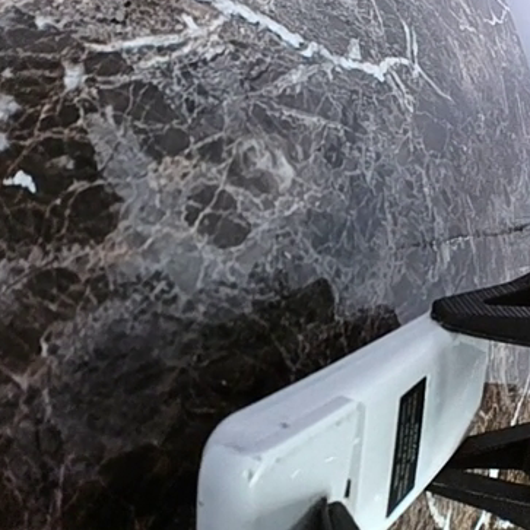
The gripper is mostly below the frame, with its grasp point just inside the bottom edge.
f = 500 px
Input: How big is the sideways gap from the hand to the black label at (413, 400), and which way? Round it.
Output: Right 0.04 meters
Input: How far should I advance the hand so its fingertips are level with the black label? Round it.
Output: 0.03 meters
